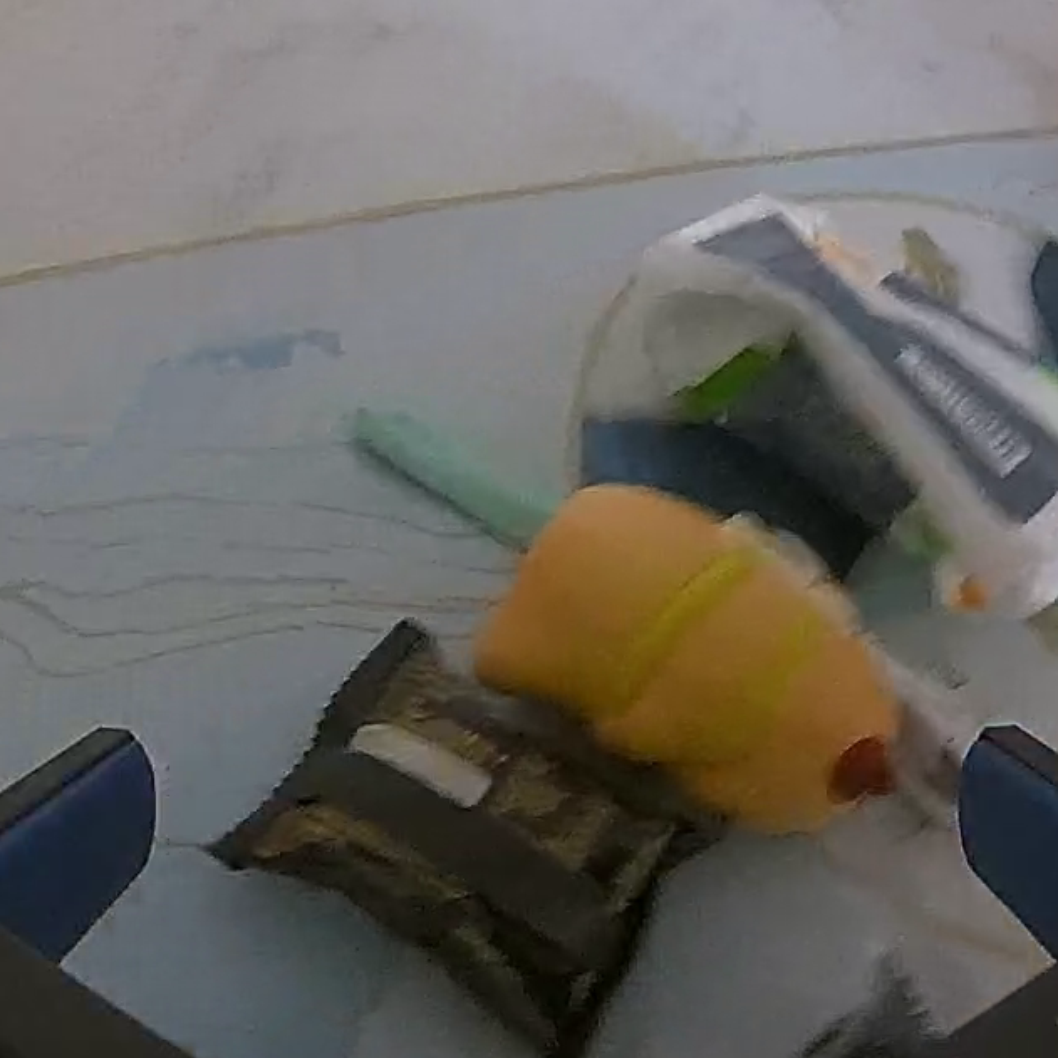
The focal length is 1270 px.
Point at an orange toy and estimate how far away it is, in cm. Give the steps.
Location: (659, 621)
Edges: (527, 552), (887, 756)
Apparent size = sqrt((887 - 527)^2 + (756 - 552)^2) = 414 px
Real size: about 7.2 cm
Depth = focal length * real size / apparent size = 1270 * 7.2 / 414 = 22.1 cm
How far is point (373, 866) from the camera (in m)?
0.19
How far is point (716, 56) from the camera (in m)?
0.42
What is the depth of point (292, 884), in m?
0.21
